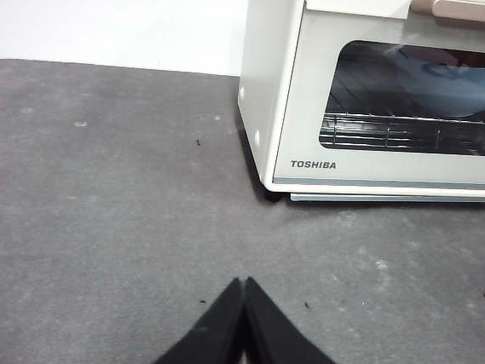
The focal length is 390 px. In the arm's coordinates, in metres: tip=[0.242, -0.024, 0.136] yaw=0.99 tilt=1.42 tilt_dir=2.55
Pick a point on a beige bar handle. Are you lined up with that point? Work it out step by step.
Beige bar handle: pixel (441, 7)
Going straight down, the gripper lands: below the picture
Offset right in the picture: about 0.118 m
Offset up in the picture: about 0.183 m
Picture right, in the arm's axes = (cos(yaw), sin(yaw)) = (cos(0.99), sin(0.99)) = (0.549, 0.836)
Picture up, in the arm's axes = (-sin(yaw), cos(yaw)) = (-0.836, 0.549)
Move = offset right * picture right + offset up * picture up = 0.118 * (0.549, 0.836) + 0.183 * (-0.836, 0.549) = (-0.088, 0.199) m
Goal = tip + move = (0.242, -0.024) + (-0.088, 0.199) = (0.154, 0.175) m
Distance to move = sqrt((-0.088)^2 + 0.199^2) = 0.218 m
Lined up (within 0.02 m)? 0.218 >= 0.02, so no
